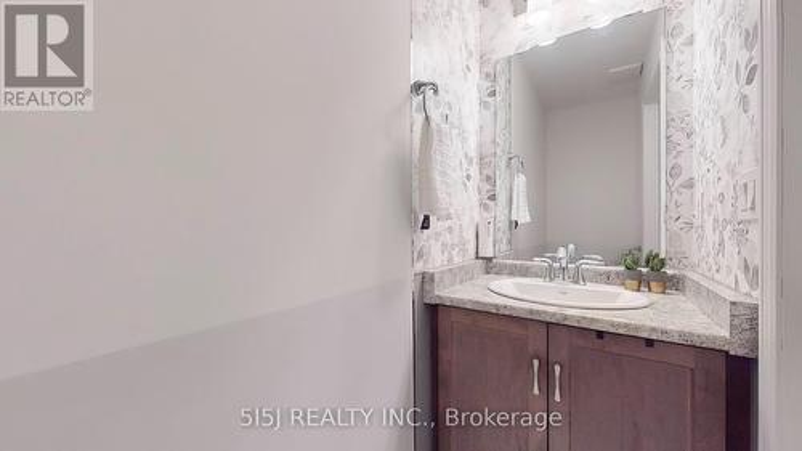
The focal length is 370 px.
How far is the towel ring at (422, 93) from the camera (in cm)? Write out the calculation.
Opposite edges: (424, 80), (424, 116)
Real span ≈ 13.1 cm
Span in pixels = 116 - 80 = 36 px
Distance = focal length · real span / span in pixels = 370 · 13.1 / 36 = 134.6 cm
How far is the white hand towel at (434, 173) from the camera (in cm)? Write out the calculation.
Opposite edges: (430, 116), (429, 215)
Real span ≈ 34.8 cm
Span in pixels = √((430 - 429)² + (215 - 116)²) = 99 px
Distance = focal length · real span / span in pixels = 370 · 34.8 / 99 = 130.1 cm
